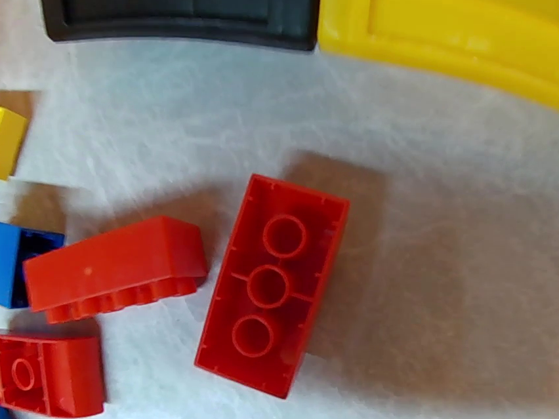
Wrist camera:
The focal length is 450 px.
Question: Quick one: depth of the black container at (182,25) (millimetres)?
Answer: 130

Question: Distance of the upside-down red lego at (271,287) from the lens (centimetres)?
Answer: 13.9

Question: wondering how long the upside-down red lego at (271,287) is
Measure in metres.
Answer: 0.063

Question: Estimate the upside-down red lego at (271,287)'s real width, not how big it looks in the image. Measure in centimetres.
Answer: 3.3

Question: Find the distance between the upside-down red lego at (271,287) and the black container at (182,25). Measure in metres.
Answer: 0.096

